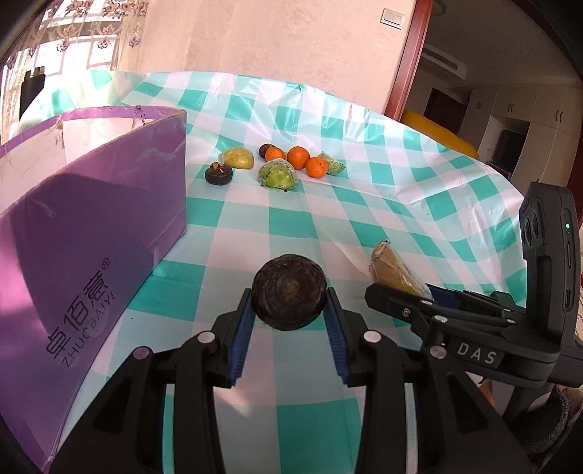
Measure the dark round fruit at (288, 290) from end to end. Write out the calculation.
Actual size ≈ 3.9 cm
Edges: (286, 330), (291, 254)
Apparent size = √((291 − 286)² + (330 − 254)²) = 76 px
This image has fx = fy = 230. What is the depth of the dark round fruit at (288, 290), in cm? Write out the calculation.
Distance from the camera = focal length × actual size ÷ apparent size = 230 × 3.9 ÷ 76 = 11.8 cm
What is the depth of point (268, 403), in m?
0.111
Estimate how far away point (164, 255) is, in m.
0.181
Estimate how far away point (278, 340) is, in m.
0.150
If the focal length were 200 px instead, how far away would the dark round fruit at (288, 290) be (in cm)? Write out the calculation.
Distance from the camera = focal length × actual size ÷ apparent size = 200 × 3.9 ÷ 76 = 10.3 cm
